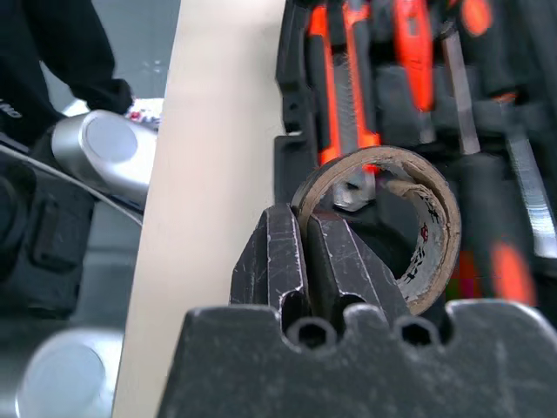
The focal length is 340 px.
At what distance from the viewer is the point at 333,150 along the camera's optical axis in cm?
17.3

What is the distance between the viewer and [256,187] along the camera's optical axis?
0.196m

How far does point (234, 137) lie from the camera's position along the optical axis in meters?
0.211

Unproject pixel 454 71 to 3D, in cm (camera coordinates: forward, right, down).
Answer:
(19.1, 9.9, -7.4)

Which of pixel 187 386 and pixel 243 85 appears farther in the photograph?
pixel 243 85

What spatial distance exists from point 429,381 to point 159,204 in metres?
0.177

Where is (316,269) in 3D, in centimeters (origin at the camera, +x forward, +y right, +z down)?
(7.3, 0.8, 1.3)

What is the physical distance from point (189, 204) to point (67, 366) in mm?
217

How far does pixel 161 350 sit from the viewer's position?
0.541 ft

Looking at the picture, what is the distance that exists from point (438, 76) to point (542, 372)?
182 mm

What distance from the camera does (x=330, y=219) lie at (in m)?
0.084

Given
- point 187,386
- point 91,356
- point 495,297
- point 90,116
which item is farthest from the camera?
point 90,116

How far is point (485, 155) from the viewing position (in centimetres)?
16.6

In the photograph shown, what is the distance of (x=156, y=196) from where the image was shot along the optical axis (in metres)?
0.199

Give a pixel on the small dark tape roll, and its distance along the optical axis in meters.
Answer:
(431, 230), 0.113 meters

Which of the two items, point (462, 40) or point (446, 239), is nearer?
point (446, 239)

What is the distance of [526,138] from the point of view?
0.171 m

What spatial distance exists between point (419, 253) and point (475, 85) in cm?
12.0
